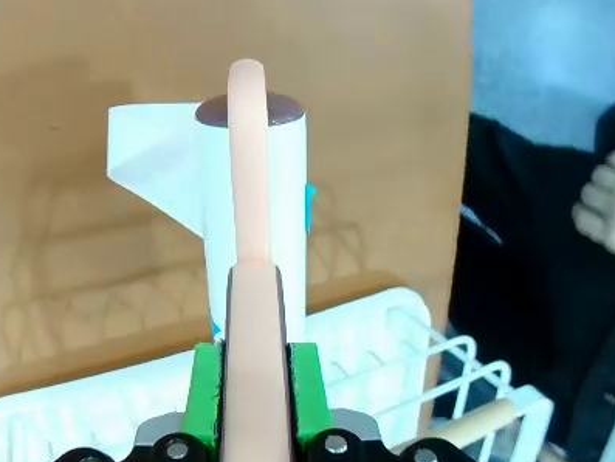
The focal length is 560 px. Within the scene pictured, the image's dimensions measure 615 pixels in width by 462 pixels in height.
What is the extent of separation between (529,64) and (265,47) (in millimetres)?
1326

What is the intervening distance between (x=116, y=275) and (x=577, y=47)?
1.577m

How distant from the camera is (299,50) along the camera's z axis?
0.946 ft

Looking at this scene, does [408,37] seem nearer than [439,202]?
Yes

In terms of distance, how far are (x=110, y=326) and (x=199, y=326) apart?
0.174 feet

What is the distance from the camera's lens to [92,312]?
29.1 cm

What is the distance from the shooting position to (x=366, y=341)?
39.6 centimetres

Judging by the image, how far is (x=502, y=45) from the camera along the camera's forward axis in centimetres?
133.2

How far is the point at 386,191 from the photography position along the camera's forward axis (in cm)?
35.0

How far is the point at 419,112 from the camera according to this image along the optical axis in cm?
33.9

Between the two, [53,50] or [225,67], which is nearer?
[53,50]

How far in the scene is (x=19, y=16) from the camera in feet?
0.717

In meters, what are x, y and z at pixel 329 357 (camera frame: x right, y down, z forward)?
(0.016, 0.087, 0.382)

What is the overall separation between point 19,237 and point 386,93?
0.219 meters

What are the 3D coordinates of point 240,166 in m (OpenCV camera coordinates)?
(-0.018, -0.017, 0.149)

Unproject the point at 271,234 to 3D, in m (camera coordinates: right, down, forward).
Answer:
(-0.011, 0.001, 0.173)

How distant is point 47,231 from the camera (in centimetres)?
26.3

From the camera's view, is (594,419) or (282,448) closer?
(282,448)

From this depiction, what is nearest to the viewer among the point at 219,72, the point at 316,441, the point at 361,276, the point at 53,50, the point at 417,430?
the point at 316,441

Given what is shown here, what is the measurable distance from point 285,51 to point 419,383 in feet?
0.917

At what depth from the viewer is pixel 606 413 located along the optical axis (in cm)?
55.9

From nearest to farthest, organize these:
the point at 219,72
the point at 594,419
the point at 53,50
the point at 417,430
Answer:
the point at 53,50 → the point at 219,72 → the point at 417,430 → the point at 594,419

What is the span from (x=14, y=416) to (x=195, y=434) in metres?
0.244
